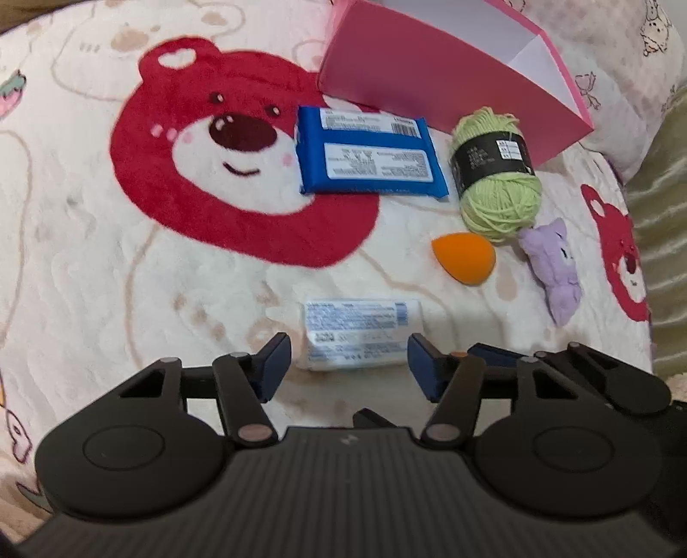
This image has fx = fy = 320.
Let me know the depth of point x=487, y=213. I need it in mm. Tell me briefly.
Estimated at 240 millimetres.
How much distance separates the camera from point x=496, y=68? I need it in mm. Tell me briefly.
210 millimetres from the camera.
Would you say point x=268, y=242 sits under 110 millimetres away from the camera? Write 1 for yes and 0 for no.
0
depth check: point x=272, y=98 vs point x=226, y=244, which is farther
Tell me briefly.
It would be point x=272, y=98.
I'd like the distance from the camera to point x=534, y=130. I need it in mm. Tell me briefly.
That's 276 millimetres.
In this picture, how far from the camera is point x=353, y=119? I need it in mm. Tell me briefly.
I'd estimate 245 millimetres.
